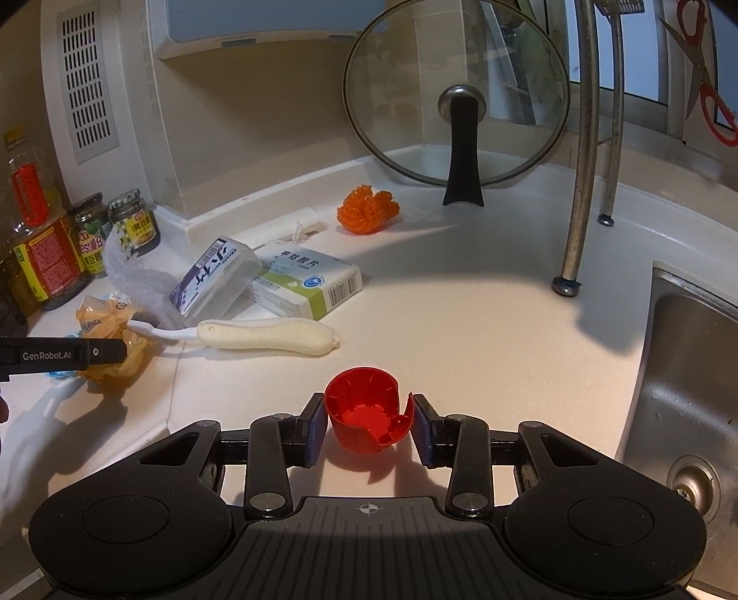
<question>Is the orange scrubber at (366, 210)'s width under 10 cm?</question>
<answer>Yes.</answer>
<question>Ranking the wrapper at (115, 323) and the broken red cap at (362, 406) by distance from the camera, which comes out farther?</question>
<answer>The wrapper.</answer>
